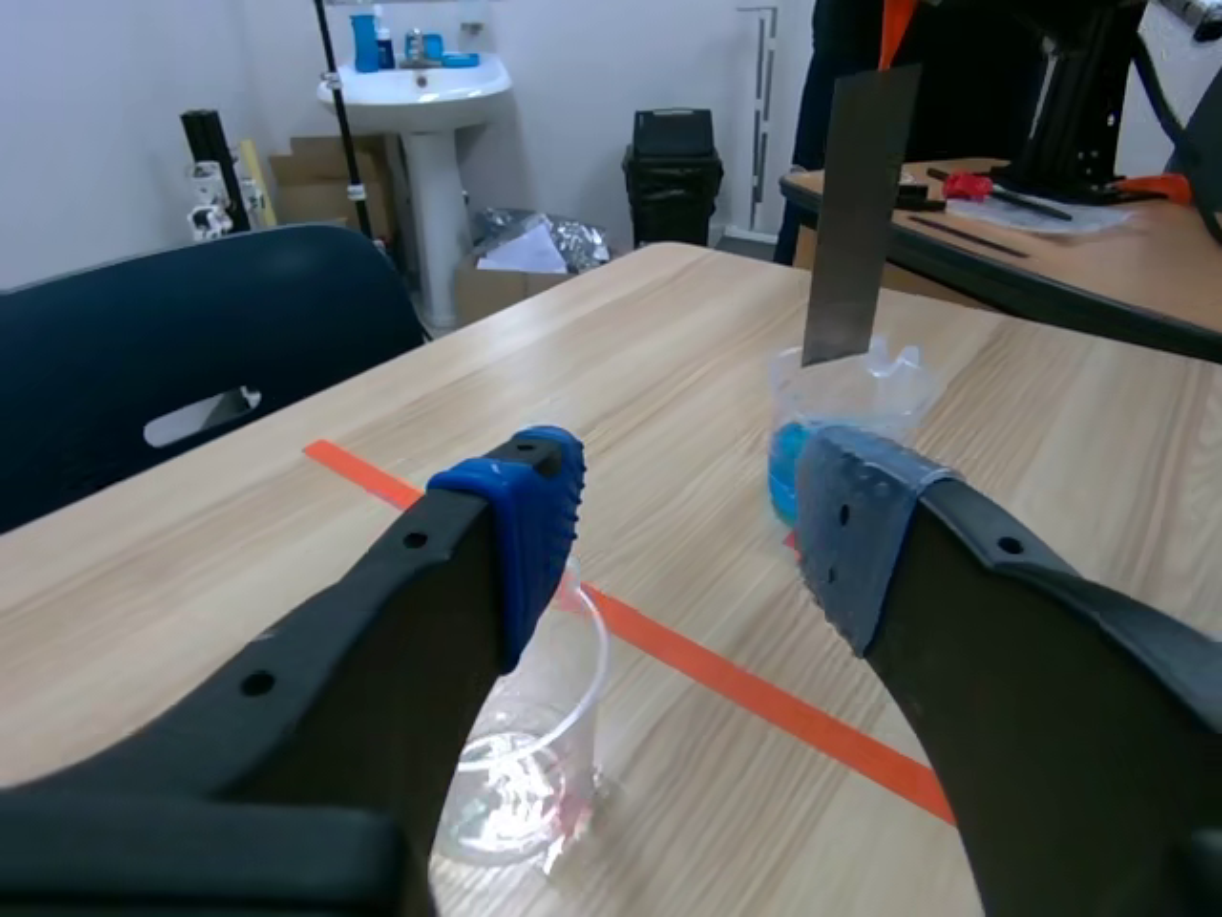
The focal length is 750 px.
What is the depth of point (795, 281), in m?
0.791
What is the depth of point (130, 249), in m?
1.592
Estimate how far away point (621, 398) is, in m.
0.585
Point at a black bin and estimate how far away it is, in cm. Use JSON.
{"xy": [673, 163], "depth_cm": 234.3}
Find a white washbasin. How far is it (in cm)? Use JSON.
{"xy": [430, 100], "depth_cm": 217.1}
